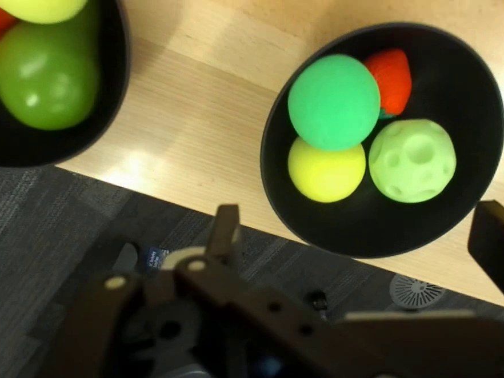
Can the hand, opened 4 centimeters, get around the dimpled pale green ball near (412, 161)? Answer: no
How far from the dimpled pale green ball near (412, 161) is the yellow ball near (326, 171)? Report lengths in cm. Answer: 6.2 centimeters
